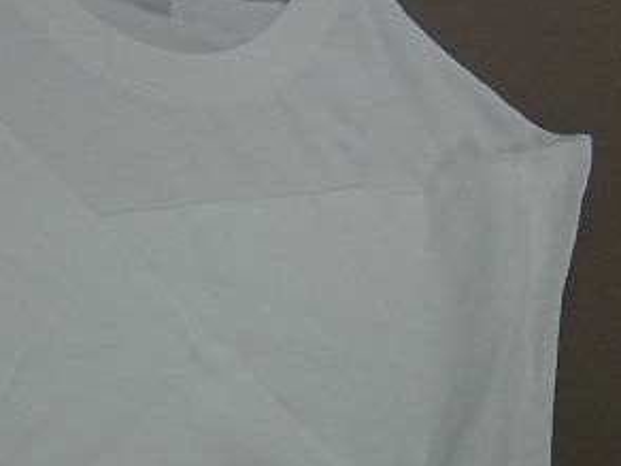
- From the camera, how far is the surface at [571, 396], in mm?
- 528 mm.
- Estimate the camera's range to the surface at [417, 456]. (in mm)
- 449 mm.
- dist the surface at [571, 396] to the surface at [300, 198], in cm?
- 18.7 cm.
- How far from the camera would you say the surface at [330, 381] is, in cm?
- 43.3 cm.
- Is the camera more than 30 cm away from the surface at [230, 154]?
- Yes.
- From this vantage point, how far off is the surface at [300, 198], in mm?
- 460 mm.
